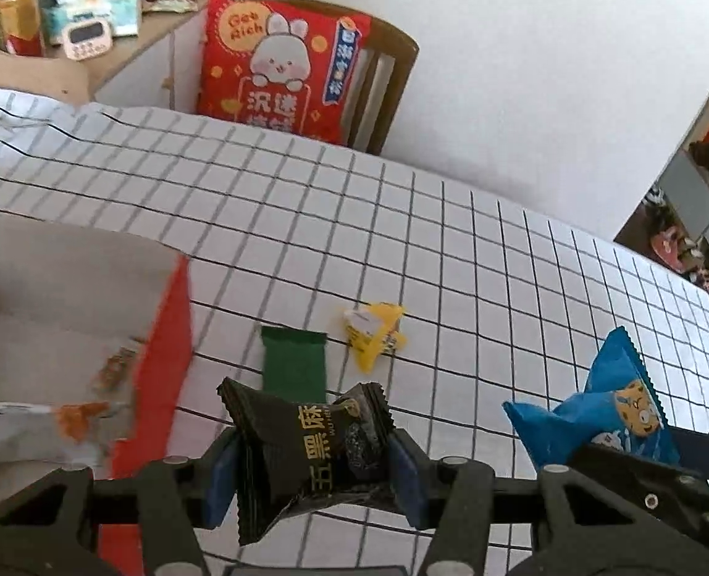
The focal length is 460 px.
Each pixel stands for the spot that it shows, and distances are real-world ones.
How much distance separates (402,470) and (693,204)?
2.96 metres

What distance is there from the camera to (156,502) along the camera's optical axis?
0.07 meters

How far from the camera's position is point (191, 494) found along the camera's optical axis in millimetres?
86

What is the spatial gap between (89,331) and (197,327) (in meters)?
0.09

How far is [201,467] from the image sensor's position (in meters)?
0.10

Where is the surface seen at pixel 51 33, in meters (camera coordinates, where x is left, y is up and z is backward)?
(0.471, 0.430, -0.543)

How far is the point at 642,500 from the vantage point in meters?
0.11

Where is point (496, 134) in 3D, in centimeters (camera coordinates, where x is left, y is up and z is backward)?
(-37.6, 40.8, -113.4)

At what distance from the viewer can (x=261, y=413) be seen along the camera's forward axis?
0.13 m

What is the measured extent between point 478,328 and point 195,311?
0.25 meters

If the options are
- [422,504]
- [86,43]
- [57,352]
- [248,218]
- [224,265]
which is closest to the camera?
[422,504]

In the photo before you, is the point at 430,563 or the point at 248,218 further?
the point at 248,218

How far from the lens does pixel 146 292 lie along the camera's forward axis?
0.928ft

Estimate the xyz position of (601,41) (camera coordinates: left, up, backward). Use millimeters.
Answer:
(-608, 609, -890)

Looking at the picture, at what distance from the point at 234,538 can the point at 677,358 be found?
1.754ft

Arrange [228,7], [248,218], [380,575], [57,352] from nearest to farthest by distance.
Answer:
[380,575], [57,352], [248,218], [228,7]

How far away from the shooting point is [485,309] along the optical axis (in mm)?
435

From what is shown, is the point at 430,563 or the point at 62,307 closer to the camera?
the point at 430,563

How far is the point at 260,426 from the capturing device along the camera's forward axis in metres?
0.12

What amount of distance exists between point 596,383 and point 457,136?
108.1 cm

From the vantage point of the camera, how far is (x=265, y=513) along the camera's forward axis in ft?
0.39

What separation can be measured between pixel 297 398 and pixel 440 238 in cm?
24.9

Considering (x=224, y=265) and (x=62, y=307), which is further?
(x=224, y=265)
